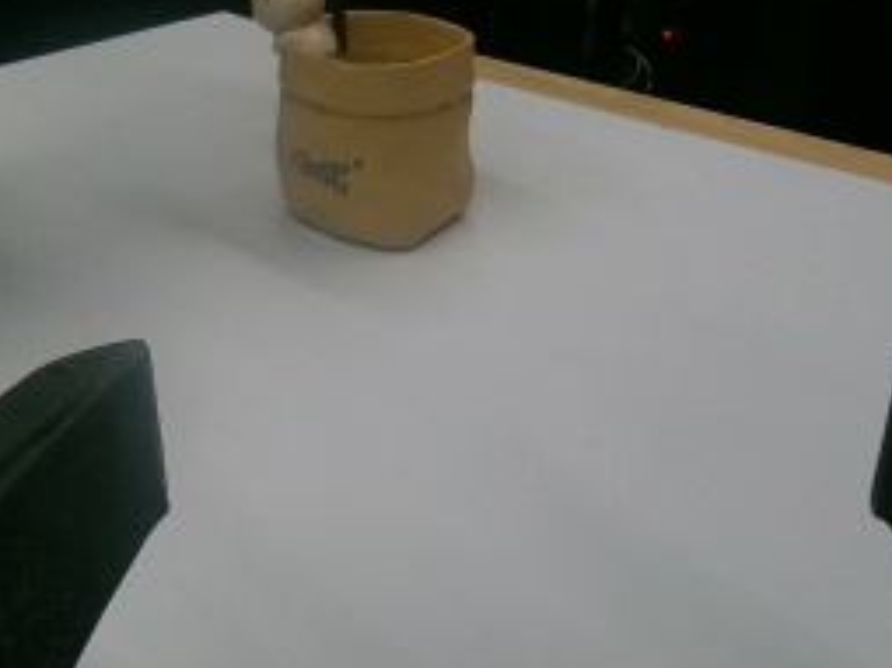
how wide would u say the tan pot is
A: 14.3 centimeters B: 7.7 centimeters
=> B: 7.7 centimeters
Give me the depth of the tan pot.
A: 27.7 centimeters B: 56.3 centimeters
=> A: 27.7 centimeters
